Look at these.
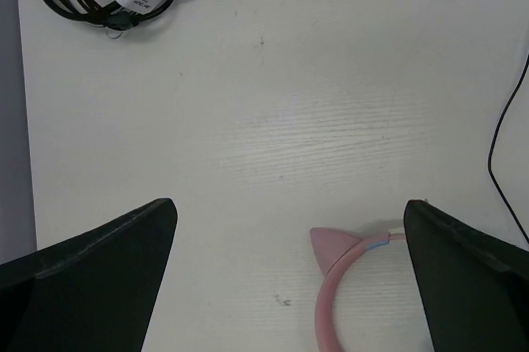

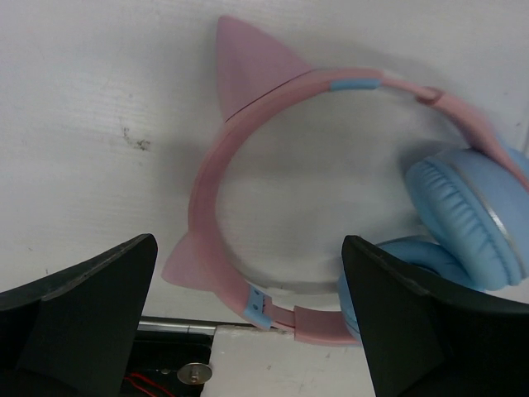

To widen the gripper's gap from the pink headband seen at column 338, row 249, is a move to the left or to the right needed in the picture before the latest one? left
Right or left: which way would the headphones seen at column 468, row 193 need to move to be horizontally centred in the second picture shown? left
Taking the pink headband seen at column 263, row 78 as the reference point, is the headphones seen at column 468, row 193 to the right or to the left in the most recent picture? right
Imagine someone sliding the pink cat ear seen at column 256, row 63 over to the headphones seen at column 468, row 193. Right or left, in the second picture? right
